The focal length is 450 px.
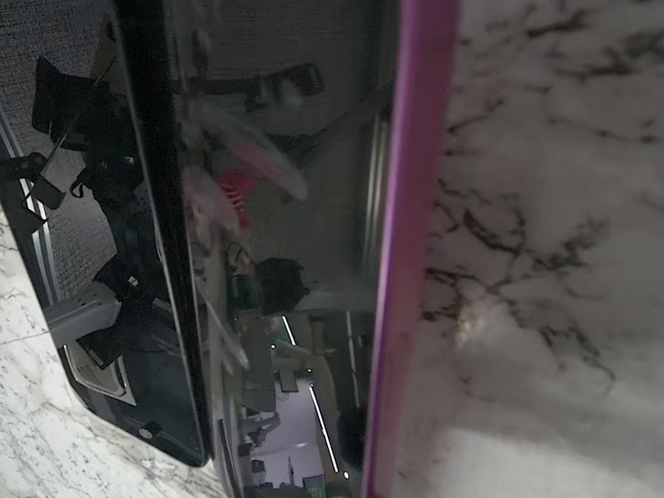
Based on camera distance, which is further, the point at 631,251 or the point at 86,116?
the point at 86,116

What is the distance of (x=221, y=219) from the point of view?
0.295 feet

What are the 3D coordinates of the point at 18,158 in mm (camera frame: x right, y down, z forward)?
(-89, -24, 121)

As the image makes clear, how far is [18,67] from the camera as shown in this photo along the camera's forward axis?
0.107m

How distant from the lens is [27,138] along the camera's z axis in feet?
0.382

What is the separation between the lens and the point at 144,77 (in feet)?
0.303

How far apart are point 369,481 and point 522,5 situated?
0.082 meters

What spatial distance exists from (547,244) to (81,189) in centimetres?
10.9

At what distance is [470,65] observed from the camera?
0.077m

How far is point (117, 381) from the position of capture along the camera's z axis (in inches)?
5.90

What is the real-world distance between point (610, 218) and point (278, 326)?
0.060 metres

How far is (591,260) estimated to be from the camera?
0.081m

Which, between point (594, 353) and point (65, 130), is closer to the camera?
point (594, 353)

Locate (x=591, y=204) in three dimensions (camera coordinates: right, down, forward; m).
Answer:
(0.041, -0.006, 0.078)

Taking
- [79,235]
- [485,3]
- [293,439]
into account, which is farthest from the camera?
[79,235]

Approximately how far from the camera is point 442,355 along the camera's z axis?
100mm

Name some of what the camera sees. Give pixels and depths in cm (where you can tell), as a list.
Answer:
- black phone [63,176]: 11.6 cm
- purple-cased phone [291,176]

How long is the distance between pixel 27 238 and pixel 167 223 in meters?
0.066
